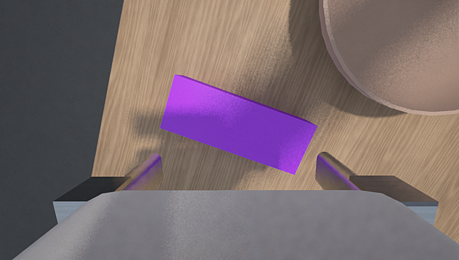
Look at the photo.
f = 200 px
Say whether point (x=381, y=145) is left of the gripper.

nope

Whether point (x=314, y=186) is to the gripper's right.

yep

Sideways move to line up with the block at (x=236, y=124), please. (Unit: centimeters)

0.1 centimeters left

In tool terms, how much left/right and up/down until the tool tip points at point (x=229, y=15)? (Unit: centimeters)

0.9 centimeters left / 11.8 centimeters up

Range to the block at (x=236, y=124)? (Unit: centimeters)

20.2 centimeters

